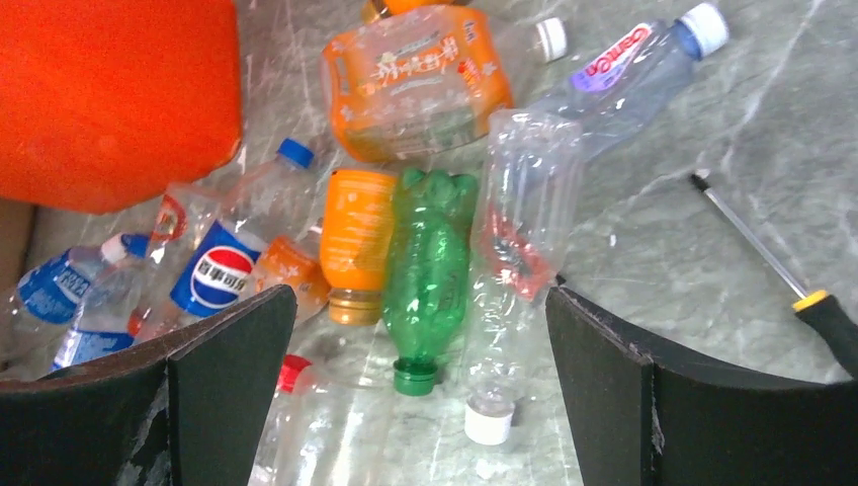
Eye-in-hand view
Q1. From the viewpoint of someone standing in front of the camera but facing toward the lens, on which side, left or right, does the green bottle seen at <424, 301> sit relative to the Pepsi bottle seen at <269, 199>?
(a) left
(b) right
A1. a

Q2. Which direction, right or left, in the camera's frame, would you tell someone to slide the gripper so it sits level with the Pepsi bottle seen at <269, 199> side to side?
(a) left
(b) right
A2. a

